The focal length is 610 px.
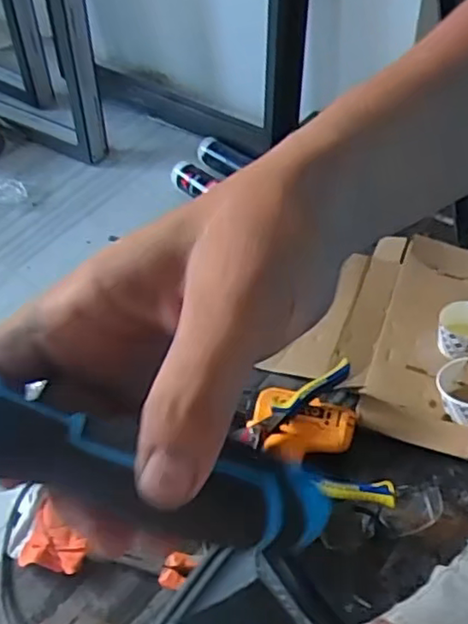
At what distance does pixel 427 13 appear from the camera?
0.867 m

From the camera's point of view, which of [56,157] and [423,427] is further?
[56,157]

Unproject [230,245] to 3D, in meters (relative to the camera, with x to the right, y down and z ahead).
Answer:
(-0.001, -0.018, 0.164)

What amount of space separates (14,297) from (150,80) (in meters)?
0.566

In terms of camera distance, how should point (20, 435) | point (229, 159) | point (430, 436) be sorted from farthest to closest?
point (229, 159) → point (430, 436) → point (20, 435)

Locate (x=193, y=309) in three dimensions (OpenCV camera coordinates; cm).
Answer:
(-1.1, -0.1, 15.9)

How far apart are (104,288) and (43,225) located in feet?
3.080

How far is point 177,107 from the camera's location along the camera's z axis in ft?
3.919

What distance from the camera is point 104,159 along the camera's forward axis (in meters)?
1.141

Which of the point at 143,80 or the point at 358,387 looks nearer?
the point at 358,387

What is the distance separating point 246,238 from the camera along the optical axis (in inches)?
6.48

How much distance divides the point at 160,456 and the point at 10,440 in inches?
1.58

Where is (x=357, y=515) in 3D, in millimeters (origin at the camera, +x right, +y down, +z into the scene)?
(134, 221, 656)

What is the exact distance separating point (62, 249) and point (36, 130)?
328 mm

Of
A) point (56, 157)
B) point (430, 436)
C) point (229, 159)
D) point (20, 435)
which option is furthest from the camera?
point (56, 157)

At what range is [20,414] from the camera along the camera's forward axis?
164mm

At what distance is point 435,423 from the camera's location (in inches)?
28.88

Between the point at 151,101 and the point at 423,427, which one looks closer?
the point at 423,427

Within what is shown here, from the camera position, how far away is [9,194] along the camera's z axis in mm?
1097

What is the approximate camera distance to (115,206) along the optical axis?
1.061 meters

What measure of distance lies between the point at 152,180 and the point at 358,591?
0.758 m

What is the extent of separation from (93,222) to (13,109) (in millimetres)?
389

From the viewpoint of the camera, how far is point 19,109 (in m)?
1.258
